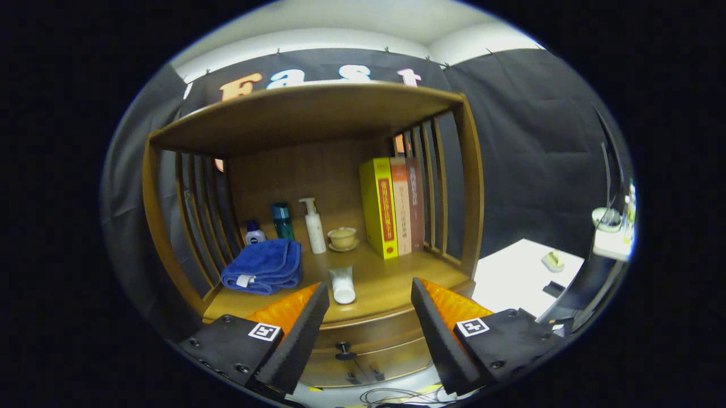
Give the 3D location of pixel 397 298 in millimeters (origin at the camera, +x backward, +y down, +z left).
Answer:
(-352, 212, -62)

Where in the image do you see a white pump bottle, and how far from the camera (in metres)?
(315, 225), 0.624 metres

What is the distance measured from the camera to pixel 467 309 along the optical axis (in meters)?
0.09

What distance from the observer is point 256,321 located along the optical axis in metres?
0.07

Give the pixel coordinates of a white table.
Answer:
(524, 275)

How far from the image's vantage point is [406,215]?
52.8cm

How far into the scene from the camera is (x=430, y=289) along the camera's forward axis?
0.400 feet

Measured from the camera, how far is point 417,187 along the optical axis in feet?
1.70

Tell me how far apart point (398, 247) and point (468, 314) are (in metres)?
0.47

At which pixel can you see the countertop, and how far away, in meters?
[391,283], 0.413 meters

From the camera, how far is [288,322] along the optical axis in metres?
0.08

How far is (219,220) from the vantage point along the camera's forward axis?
45.8cm

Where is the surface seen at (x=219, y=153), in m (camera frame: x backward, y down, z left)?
(-0.438, -0.218, 0.491)

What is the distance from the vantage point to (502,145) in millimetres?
1063

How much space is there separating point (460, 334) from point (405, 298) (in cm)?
32.2

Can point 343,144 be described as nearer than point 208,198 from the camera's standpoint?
No

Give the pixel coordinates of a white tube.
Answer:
[342,284]

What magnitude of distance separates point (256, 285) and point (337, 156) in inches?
22.37

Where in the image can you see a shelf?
(307, 113)

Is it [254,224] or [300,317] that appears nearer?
[300,317]

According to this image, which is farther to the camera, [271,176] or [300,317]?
[271,176]

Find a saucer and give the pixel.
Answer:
(336,249)

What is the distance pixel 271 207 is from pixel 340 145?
367 millimetres
